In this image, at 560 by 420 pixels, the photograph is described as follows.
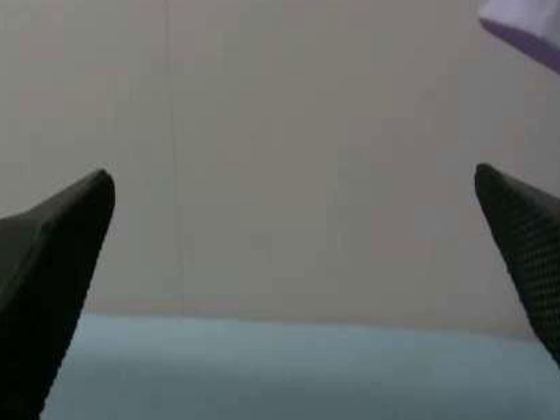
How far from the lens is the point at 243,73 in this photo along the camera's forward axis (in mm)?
731

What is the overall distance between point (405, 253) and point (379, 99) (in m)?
0.18

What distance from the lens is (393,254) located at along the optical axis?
0.70 meters

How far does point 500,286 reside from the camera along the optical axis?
2.176 ft

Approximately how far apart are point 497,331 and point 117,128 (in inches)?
25.96

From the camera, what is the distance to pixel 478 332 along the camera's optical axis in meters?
0.68

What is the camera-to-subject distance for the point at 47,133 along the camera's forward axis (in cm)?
81.2

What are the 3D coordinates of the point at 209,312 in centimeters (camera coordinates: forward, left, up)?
(78.6, 12.3, -13.2)

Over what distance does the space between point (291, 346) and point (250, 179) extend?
211 millimetres

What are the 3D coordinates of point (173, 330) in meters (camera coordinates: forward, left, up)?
(0.758, 0.179, -0.151)

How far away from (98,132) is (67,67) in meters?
0.10

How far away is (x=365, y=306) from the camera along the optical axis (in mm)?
717

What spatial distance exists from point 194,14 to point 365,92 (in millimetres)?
299

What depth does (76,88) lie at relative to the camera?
0.79 metres

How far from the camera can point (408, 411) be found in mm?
611

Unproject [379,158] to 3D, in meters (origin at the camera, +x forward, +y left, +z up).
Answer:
(0.694, -0.151, 0.060)

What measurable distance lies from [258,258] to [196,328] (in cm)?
13.5

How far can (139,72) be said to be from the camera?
76.8cm
